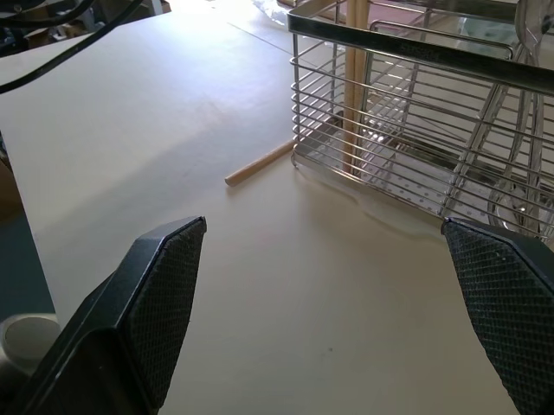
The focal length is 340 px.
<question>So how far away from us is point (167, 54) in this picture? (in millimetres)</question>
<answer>It's 559 mm away.</answer>
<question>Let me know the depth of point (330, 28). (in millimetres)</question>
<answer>Its depth is about 203 mm.</answer>
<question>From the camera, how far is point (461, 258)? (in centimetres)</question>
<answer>Roughly 9.3 cm.</answer>
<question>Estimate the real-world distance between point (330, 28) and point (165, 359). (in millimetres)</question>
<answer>Just about 200 mm.</answer>
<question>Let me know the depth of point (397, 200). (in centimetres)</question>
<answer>That's 27.9 cm.</answer>
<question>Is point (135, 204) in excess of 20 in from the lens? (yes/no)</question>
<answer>no</answer>
